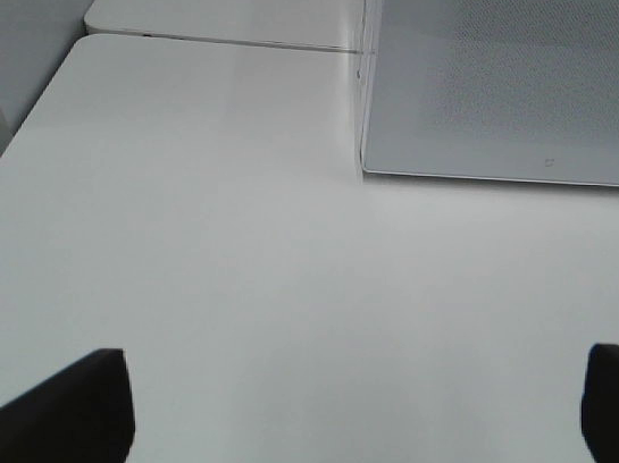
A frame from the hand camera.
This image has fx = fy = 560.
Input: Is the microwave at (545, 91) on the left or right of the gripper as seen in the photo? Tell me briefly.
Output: I'd say right.
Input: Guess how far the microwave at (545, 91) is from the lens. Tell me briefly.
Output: That's 45.4 centimetres.
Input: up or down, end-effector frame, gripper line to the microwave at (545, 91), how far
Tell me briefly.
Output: Roughly 2.5 centimetres up.
